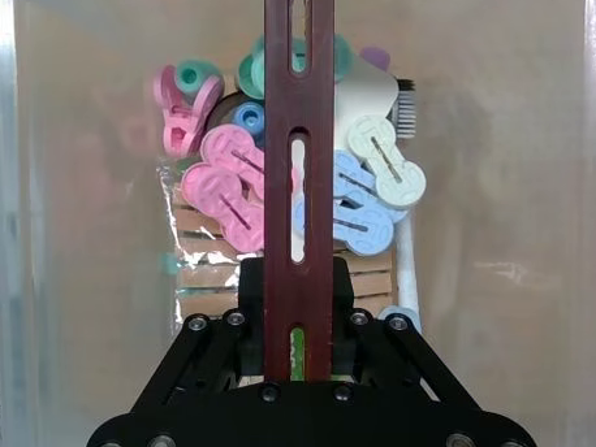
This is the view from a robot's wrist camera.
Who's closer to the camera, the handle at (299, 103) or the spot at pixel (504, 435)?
Closer: the spot at pixel (504, 435)
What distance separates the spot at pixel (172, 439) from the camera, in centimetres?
Around 11.2 centimeters.
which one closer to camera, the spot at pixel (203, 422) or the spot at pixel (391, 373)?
The spot at pixel (203, 422), it seems.
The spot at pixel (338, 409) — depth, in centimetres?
Close to 12.0 centimeters.
